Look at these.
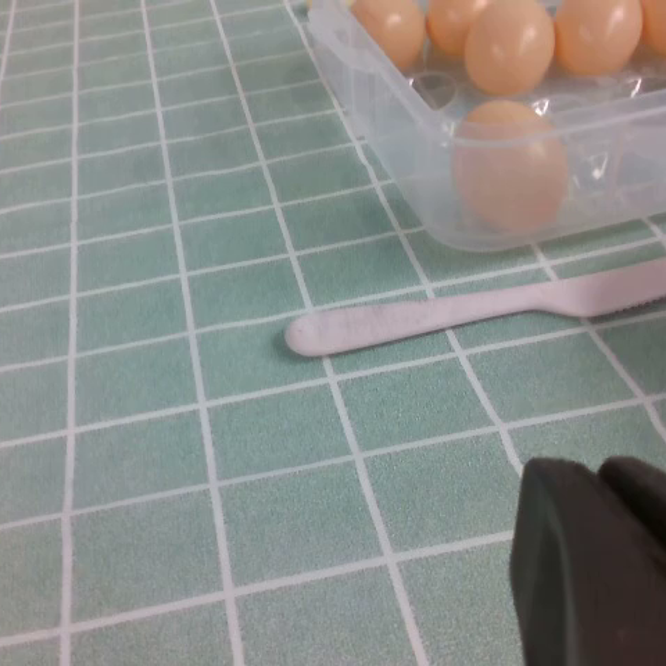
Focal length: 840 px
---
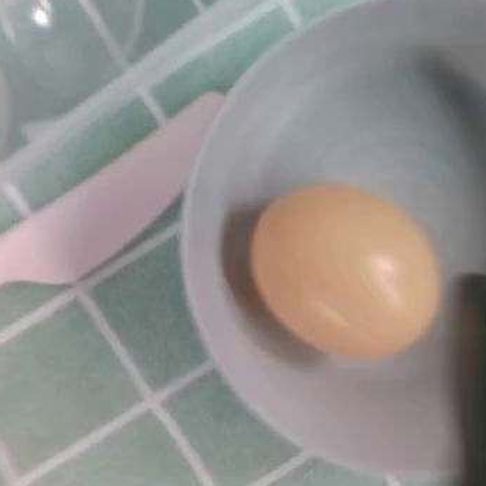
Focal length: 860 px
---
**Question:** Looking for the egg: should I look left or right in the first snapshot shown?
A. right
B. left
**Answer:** A

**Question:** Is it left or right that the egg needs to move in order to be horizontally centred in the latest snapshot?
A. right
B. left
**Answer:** B

